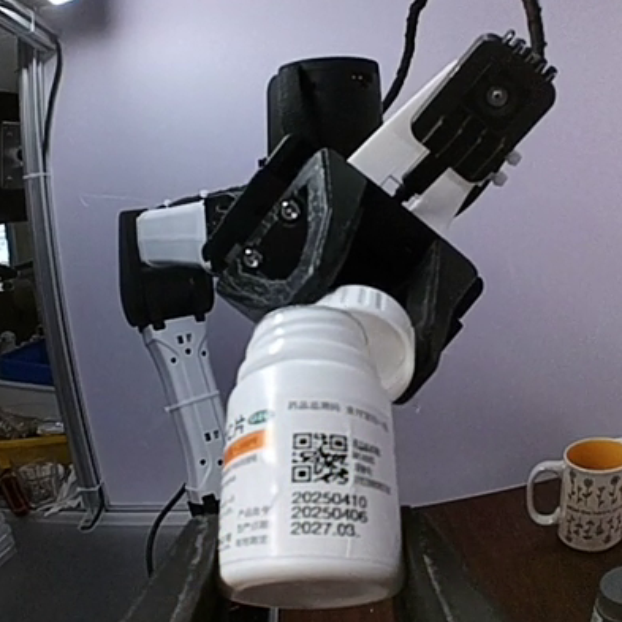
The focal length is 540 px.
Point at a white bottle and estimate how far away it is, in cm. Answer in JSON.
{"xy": [311, 505], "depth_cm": 7.5}
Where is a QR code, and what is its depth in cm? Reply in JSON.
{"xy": [317, 453], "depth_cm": 8.2}
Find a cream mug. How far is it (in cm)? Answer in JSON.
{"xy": [595, 470], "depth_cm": 49.9}
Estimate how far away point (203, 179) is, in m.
0.717
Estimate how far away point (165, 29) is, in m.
0.700
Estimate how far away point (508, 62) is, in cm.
16.9
